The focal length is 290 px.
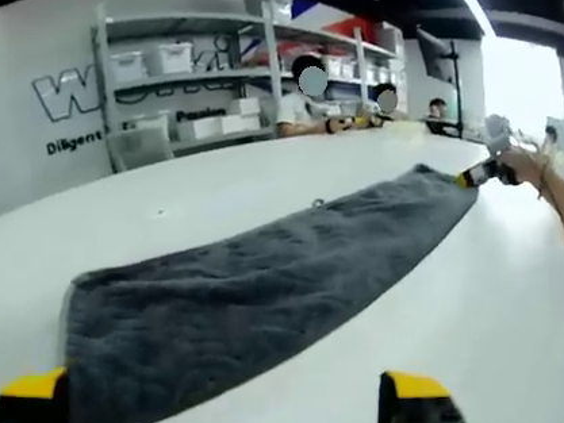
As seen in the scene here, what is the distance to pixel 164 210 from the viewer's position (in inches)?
18.49

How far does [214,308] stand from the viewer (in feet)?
0.675

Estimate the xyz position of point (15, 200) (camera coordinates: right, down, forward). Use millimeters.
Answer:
(-2182, -180, 1580)

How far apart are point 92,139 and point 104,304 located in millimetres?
2472

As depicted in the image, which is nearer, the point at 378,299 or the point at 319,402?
the point at 319,402

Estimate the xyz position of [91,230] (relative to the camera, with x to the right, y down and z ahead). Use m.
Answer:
(-0.324, 0.025, 0.406)

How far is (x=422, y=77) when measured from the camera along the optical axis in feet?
15.802

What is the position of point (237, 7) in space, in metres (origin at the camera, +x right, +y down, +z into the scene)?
(-0.395, -2.423, 2.672)

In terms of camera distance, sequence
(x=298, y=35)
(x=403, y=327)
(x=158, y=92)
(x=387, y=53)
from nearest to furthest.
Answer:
(x=403, y=327), (x=158, y=92), (x=298, y=35), (x=387, y=53)

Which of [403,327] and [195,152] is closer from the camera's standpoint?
[403,327]

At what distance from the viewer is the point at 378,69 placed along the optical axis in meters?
3.831

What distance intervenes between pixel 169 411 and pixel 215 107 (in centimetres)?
300.9

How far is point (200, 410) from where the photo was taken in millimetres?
135

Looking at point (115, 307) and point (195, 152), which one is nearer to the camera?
point (115, 307)

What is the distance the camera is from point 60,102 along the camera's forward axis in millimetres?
1746

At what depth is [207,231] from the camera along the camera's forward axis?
37.1 centimetres

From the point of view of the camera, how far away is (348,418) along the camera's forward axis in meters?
0.129

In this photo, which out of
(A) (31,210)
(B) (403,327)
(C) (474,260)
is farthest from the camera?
(A) (31,210)

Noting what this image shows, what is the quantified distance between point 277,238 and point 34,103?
2.579 m

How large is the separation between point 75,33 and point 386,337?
2924 millimetres

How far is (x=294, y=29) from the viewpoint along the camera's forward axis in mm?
2600

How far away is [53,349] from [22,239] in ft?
1.361

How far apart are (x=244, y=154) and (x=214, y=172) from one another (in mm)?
253
